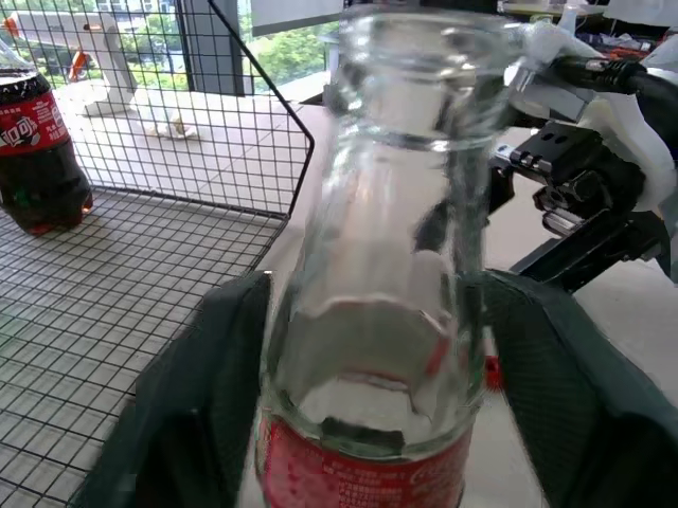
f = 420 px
camera to pixel <152, 284> distance pls
I need it in cm. Answer in a sentence. -> Pixel <152, 284> sits about 28.0 cm away.
camera to pixel <256, 294> distance pls
I need it in cm. Answer in a sentence. -> Pixel <256, 294> sits about 8.8 cm away.
camera to pixel <160, 248> distance pls
I need it in cm. Answer in a sentence. -> Pixel <160, 248> sits about 31.4 cm away.
